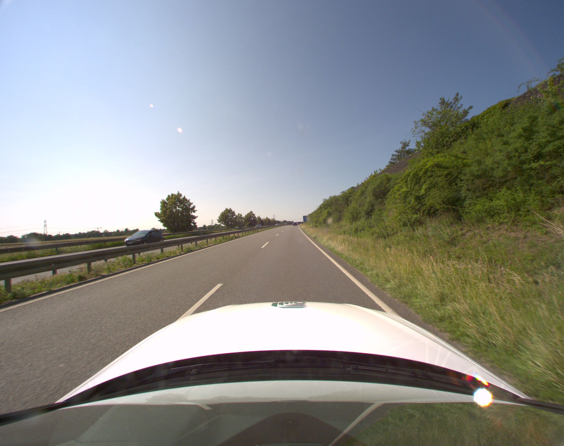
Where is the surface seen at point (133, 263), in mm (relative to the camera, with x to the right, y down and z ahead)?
(-6307, 1697, 8729)

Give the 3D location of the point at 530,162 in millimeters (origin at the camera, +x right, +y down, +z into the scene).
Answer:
(8133, -1943, 7009)

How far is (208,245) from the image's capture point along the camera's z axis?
625 inches

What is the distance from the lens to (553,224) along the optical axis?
5.64 meters

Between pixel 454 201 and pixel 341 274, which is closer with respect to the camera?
pixel 341 274

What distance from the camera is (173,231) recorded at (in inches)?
1524

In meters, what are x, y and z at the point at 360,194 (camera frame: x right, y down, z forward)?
(9.77, -3.56, 27.80)

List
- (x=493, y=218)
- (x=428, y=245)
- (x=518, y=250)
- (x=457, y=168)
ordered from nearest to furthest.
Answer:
(x=518, y=250), (x=493, y=218), (x=428, y=245), (x=457, y=168)

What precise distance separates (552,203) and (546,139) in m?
2.55

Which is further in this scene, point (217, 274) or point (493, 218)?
point (493, 218)

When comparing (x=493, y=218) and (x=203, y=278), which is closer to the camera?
(x=203, y=278)

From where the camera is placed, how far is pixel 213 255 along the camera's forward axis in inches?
416

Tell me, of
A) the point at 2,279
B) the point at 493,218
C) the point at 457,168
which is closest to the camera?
the point at 2,279

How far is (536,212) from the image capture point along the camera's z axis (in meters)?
6.30

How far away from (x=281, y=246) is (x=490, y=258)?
9.81m

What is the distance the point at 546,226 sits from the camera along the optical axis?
5.74 meters

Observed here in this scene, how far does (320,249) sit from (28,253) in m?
19.8

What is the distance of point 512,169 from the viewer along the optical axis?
7569 millimetres

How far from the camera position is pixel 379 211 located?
1949 centimetres

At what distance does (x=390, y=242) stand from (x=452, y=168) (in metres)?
4.52

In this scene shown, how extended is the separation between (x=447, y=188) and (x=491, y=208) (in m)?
2.55

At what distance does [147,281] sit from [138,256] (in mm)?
5152

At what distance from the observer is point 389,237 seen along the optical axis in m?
12.3
